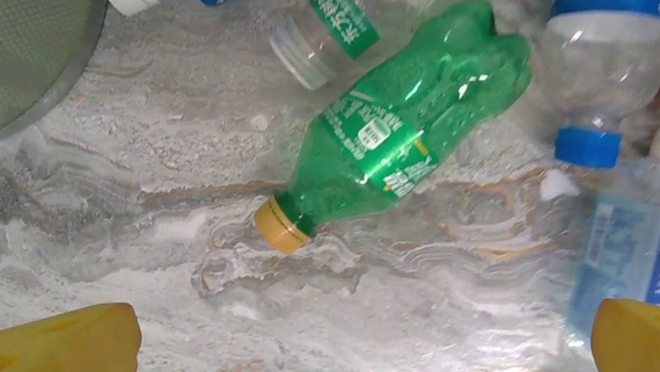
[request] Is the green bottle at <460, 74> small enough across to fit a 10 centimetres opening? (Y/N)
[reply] Y
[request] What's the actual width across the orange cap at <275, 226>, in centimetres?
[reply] 1.6 centimetres
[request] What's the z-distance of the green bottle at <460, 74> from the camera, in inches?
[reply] 8.6 inches
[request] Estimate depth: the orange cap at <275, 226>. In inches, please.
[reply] 9.1 inches
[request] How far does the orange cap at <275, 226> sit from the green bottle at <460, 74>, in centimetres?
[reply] 11.8 centimetres
